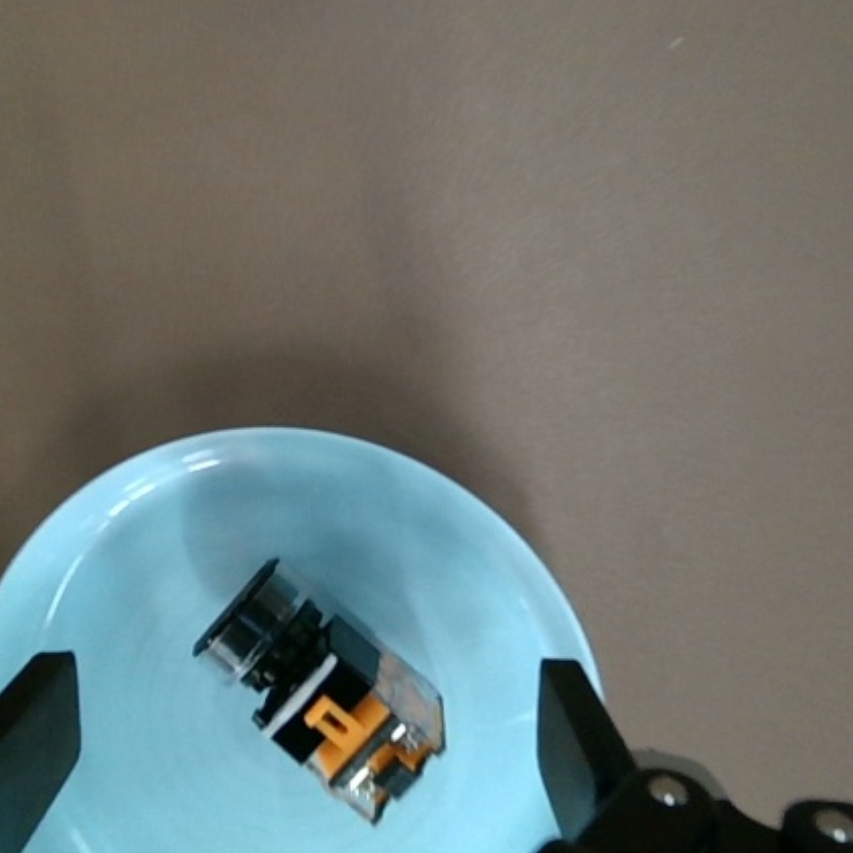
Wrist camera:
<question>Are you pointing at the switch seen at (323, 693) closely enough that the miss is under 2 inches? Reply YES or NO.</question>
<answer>YES.</answer>
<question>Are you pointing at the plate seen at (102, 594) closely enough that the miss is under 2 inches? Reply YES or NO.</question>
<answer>NO.</answer>
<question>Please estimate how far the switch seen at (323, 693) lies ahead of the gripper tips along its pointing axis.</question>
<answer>About 3.5 centimetres.</answer>
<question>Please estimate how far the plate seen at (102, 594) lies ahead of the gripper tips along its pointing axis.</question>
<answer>About 7.2 centimetres.</answer>
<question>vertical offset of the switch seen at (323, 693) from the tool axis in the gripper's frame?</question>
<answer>Down 2.2 centimetres.</answer>
